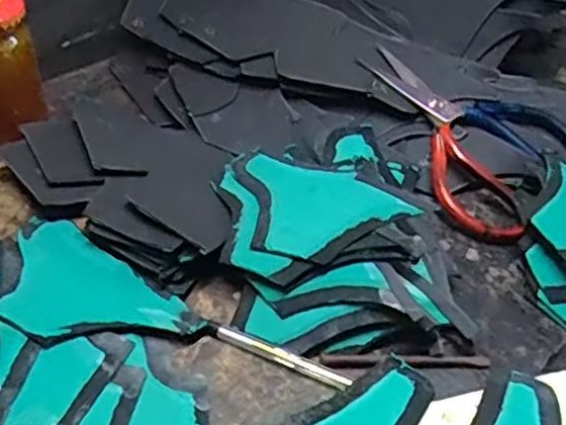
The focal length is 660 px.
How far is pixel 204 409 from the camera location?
35.6cm

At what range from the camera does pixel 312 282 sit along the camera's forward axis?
39.7 cm

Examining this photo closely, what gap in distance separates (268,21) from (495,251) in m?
0.27

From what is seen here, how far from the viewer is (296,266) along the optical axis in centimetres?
39.4

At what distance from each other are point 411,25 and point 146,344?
35.9 cm

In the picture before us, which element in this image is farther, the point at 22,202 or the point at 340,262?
the point at 22,202

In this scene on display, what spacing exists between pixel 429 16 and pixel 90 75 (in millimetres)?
310

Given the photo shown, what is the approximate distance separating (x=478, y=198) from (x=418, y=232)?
0.10 m

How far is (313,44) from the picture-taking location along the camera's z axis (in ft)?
1.80

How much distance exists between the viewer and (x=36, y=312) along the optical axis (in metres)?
0.39

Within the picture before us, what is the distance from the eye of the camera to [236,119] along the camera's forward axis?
518 mm

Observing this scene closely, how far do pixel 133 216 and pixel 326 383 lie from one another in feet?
0.55

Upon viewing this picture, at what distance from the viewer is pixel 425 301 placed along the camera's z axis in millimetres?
391

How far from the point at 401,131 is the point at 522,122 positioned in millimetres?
99

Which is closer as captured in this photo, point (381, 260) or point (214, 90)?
point (381, 260)

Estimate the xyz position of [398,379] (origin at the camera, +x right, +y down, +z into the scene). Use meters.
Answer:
(0.062, 0.090, 0.352)

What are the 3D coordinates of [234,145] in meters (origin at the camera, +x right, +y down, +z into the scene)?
(-0.036, -0.051, 0.498)

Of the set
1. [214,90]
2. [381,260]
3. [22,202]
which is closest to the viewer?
[381,260]

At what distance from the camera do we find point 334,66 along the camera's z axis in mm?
529

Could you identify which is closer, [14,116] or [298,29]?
[14,116]

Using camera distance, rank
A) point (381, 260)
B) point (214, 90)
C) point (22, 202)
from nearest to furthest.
1. point (381, 260)
2. point (22, 202)
3. point (214, 90)

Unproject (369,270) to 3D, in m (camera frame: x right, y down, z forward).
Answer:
(0.052, 0.035, 0.392)

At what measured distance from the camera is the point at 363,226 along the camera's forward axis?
0.40 metres
